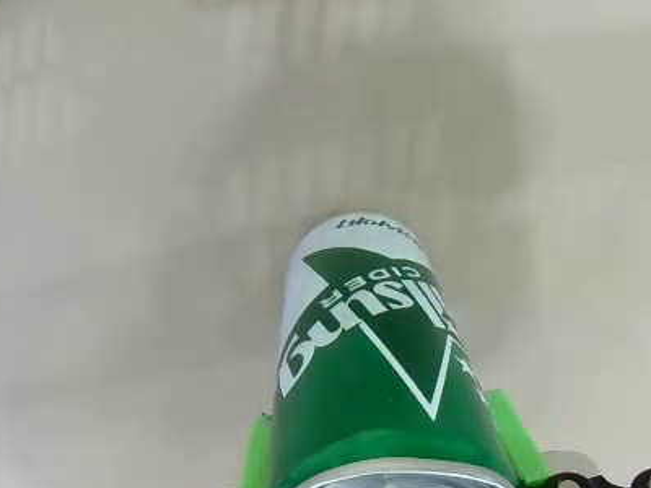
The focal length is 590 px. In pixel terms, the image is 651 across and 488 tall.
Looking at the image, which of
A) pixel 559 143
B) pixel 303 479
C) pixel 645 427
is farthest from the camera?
pixel 645 427

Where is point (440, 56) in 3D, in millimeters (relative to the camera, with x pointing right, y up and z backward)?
(39, 66, -197)

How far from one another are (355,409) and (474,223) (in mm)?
126

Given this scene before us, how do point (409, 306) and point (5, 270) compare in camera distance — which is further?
point (5, 270)

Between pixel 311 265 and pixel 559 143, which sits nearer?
pixel 311 265

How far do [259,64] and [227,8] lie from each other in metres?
0.023

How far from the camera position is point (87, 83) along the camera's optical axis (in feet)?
0.654

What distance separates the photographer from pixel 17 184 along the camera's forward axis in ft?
0.696

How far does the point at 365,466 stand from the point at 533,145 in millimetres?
151

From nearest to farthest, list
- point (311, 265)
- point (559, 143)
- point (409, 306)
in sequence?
point (409, 306)
point (311, 265)
point (559, 143)

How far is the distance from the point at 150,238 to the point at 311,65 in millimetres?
89

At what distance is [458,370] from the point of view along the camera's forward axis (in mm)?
128

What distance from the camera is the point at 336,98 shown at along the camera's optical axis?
20.3 centimetres

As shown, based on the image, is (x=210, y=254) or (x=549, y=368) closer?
(x=210, y=254)

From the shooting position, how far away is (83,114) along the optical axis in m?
0.204

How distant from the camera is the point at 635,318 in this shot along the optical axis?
0.772 ft

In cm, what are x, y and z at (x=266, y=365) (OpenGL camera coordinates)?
(-2.5, -5.0, -24.2)

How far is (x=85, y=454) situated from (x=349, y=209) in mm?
176

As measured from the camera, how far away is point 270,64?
7.80 inches

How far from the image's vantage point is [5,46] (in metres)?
0.193

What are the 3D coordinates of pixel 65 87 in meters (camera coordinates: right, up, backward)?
(-0.096, 0.059, -0.199)

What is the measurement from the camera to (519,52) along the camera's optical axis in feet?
0.644

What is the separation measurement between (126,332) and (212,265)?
50 mm
